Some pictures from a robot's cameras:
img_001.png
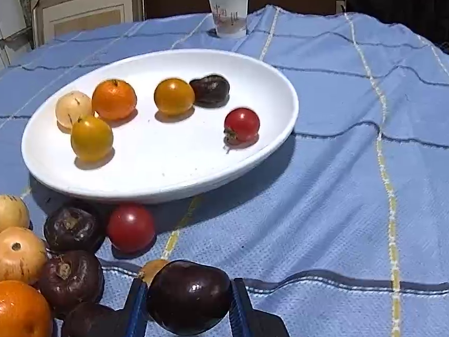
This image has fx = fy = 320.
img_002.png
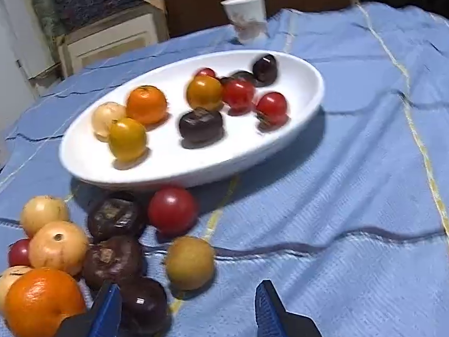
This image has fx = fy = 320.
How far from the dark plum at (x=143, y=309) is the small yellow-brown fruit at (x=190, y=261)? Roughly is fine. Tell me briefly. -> Approximately 4 cm.
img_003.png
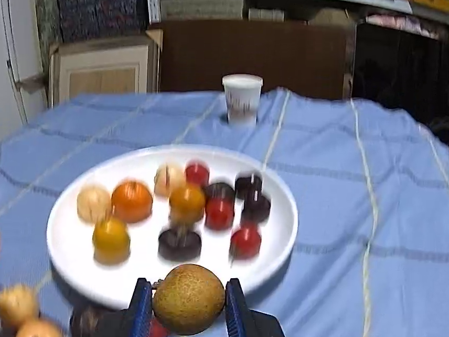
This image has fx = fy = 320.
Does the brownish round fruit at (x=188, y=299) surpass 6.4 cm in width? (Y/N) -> N
